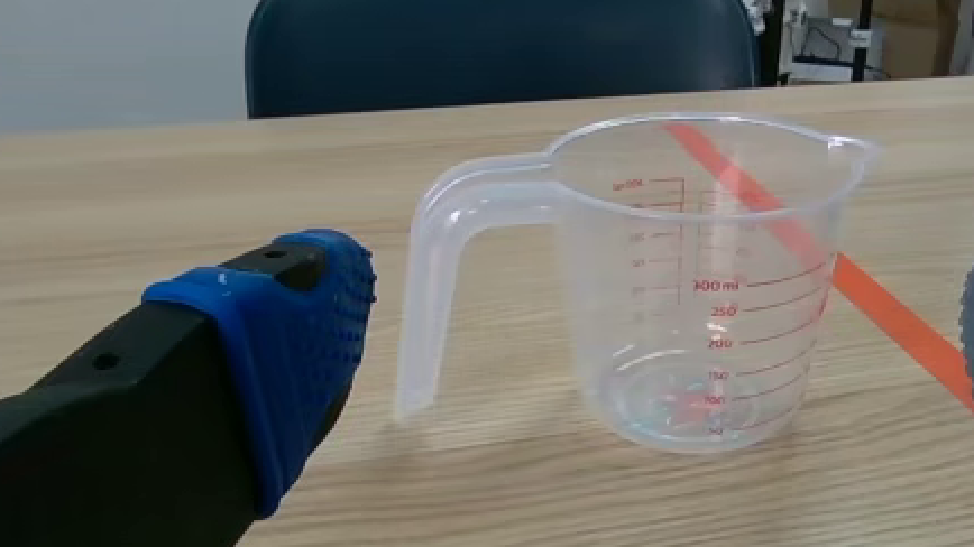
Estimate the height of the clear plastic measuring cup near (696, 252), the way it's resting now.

About 8.9 cm

